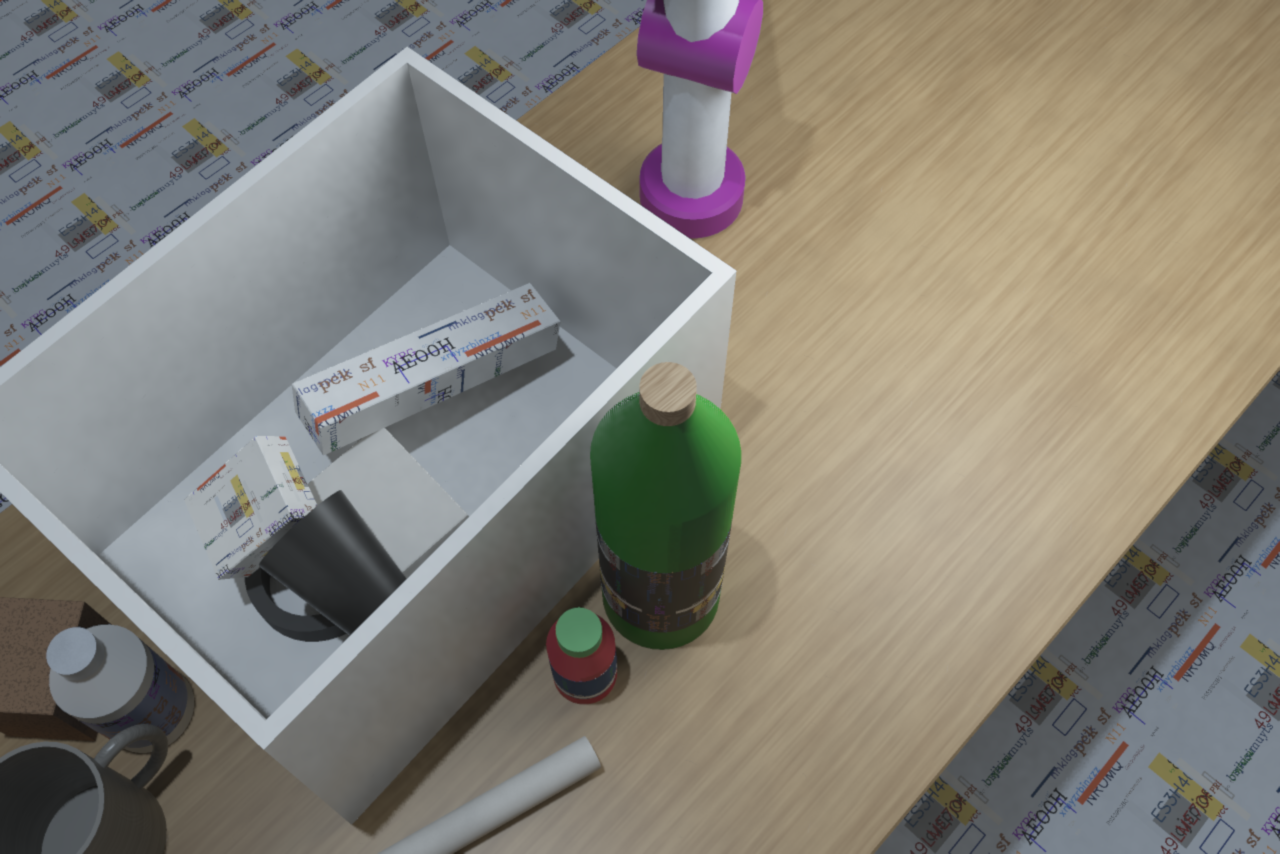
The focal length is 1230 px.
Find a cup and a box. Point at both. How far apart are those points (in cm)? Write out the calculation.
Cup: pixel (335, 564), depth ≈ 79.3 cm
Box: pixel (249, 505), depth ≈ 84.6 cm
Difference in the image plane ≈ 8.0 cm
Depth difference = 84.6 − 79.3 = 5.3 cm
Straight-line distance = √(difference in the image plane² + depth difference²) = √(8.0² + 5.3²) = 9.6 cm
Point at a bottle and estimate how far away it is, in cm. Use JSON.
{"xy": [117, 683], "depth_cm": 77.9}
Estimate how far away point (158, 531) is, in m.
0.940
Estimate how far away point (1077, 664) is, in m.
1.723
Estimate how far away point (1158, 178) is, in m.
1.100
